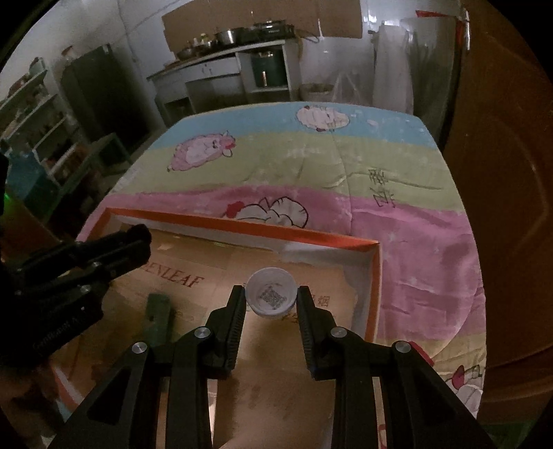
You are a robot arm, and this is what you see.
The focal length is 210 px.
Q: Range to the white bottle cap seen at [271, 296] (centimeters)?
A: 11.9 cm
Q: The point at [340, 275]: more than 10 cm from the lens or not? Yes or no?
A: yes
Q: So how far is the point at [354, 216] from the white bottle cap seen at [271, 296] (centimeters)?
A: 11.0 cm
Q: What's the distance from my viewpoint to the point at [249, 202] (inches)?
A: 8.2 in
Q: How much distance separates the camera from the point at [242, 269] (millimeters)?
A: 164 mm
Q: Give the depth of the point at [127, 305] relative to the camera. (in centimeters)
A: 16.0 cm
